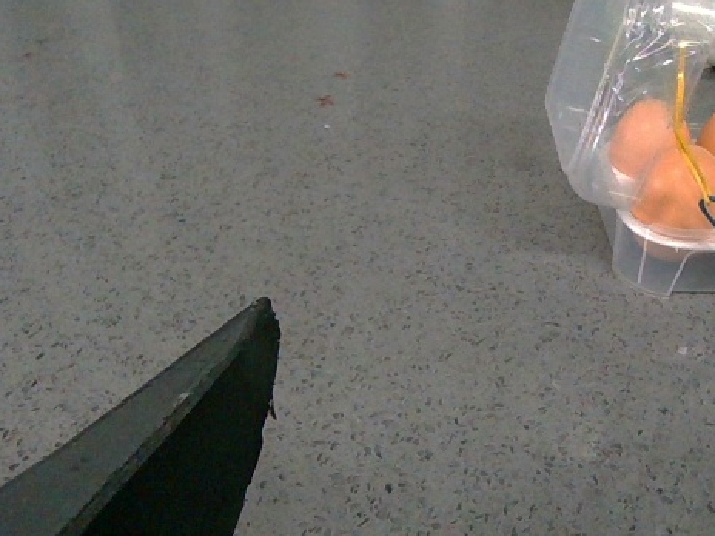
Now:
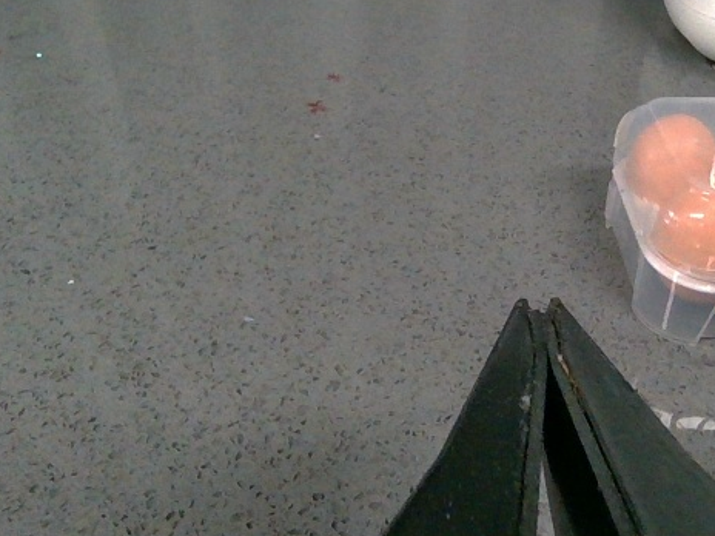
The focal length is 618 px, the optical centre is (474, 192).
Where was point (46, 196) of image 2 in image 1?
[84, 178]
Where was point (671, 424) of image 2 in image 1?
[644, 360]
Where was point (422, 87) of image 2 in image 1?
[423, 83]
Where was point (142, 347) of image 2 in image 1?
[179, 300]
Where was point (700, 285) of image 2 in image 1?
[668, 241]
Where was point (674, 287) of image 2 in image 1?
[646, 243]
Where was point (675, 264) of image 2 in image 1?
[646, 223]
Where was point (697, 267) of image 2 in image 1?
[665, 226]
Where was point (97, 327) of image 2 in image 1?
[139, 284]
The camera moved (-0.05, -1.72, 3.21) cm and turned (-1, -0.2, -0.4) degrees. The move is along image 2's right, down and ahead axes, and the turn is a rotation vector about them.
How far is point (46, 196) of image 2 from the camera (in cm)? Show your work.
In image 1: (84, 178)
Lens distortion: small
Without the rotation = (84, 178) rotated by (1, 0.2, 0.4) degrees = (87, 165)
Disparity in x = 87 - 46 = 41 px
Pixels from centre = 87 - 474 = -387 px
Depth = (focal length · move right - pixels from centre · move ahead) / disparity = (618 · (-0.05) - (-387) · 3.21) / 41 = (-30.9 - (-1242.27)) / 41 = 1211.37 / 41 = 29.5 cm
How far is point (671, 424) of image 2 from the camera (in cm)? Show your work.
In image 1: (644, 360)
Lens distortion: small
Without the rotation = (644, 360) rotated by (1, 0.2, 0.4) degrees = (644, 350)
Disparity in y = 350 - 424 = -74 px
Pixels from centre = 350 - 192 = 158 px
Depth = (focal length · move down - pixels from centre · move ahead) / disparity = (618 · (-1.72) - 158 · 3.21) / (-74) = (-1062.96 - 507.18) / (-74) = -1570.14 / (-74) = 21.2 cm
